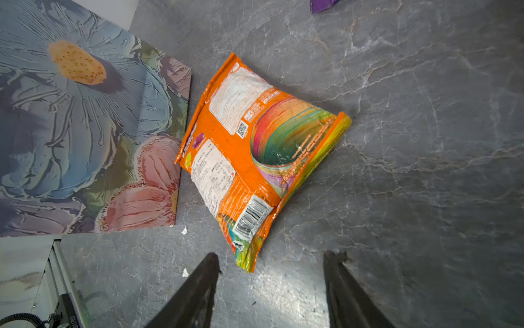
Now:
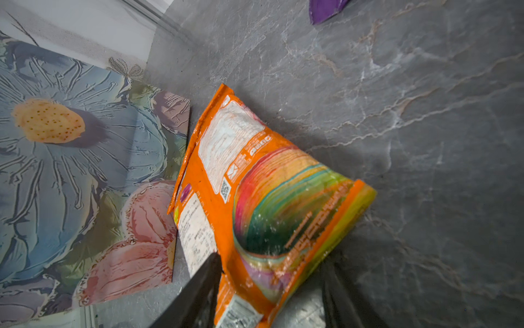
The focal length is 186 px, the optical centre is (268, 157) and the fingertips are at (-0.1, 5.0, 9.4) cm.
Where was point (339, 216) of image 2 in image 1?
[327, 135]
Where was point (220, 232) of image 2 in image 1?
[238, 159]
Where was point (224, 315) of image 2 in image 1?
[244, 211]
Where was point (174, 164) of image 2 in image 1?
[178, 123]
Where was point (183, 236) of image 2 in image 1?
[199, 171]
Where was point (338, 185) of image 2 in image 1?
[328, 118]
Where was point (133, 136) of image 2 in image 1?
[143, 92]
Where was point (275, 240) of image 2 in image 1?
[285, 154]
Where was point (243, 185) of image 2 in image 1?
[259, 123]
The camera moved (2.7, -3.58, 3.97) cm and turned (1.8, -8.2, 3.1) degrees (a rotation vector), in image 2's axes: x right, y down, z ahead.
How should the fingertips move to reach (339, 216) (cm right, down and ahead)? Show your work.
Match in image 1: (327, 135)
Lens distortion: small
Corrected for the turn = (327, 135) rotated by (-1.8, 8.2, -3.1) degrees = (356, 136)
Disparity in y = 136 - 216 = -80 px
Pixels from centre = 136 - 157 = -21 px
Depth = (focal length * move down - pixels from centre * move ahead) / disparity = (186 * (-3.58) - (-21) * 3.97) / (-80) = (-665.88 - (-83.37)) / (-80) = -582.51 / (-80) = 7.3 cm
Right of the camera = (x - centre x) * depth / focal length = (339 - 268) * 7.3 / 186 = 2.8 cm
Down from the camera = (y - centre y) * depth / focal length = (216 - 157) * 7.3 / 186 = 2.3 cm
From the fingertips = (right, down, depth) - fingertips = (2.8, 2.3, 7.3) - (-0.1, 5.0, 9.4) = (2.9, -2.7, -2.1) cm
Would the fingertips close on that exact spot? no
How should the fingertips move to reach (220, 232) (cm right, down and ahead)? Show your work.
Match in image 1: (238, 159)
Lens distortion: small
Corrected for the turn = (238, 159) rotated by (-1.8, 8.2, -3.1) degrees = (265, 166)
Disparity in y = 166 - 232 = -66 px
Pixels from centre = 166 - 157 = 9 px
Depth = (focal length * move down - pixels from centre * move ahead) / disparity = (186 * (-3.58) - 9 * 3.97) / (-66) = (-665.88 - 35.73) / (-66) = -701.61 / (-66) = 10.6 cm
Right of the camera: about -2.8 cm
Down from the camera: about 4.0 cm
From the fingertips = (right, down, depth) - fingertips = (-2.8, 4.0, 10.6) - (-0.1, 5.0, 9.4) = (-2.7, -1.0, 1.2) cm
Would the fingertips close on that exact spot? no
